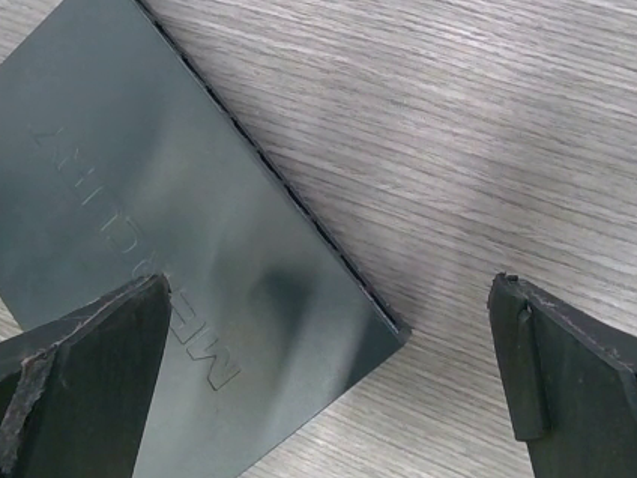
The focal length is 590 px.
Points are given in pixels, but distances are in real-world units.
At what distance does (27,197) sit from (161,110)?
0.183 feet

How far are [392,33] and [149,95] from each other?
8.2 cm

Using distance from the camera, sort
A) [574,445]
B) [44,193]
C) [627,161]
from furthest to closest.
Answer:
[44,193] → [627,161] → [574,445]

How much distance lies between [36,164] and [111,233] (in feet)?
0.121

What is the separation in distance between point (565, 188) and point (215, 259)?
11.1cm

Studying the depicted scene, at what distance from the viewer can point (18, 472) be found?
0.084 m

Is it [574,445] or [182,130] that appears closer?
[574,445]

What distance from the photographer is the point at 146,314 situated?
13.6cm

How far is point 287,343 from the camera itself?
176mm

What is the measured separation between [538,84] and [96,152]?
0.471 feet

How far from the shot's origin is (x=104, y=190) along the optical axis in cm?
19.2

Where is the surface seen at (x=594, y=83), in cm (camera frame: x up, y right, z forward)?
(4.8, 8.6, 17.8)

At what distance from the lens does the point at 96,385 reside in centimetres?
10.9

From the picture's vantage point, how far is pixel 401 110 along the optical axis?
0.193 metres

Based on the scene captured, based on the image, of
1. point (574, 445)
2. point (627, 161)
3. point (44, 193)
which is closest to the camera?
point (574, 445)

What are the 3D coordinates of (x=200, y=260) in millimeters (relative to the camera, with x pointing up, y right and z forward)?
(-7, -36, 184)

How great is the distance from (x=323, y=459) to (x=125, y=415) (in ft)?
0.307

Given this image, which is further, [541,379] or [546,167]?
[546,167]

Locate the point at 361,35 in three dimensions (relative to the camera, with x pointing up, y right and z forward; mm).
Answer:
(69, 14, 196)

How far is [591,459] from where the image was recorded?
0.092 metres

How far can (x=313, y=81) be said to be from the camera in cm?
20.1

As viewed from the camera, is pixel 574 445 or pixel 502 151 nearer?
pixel 574 445

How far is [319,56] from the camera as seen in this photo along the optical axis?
0.200 meters
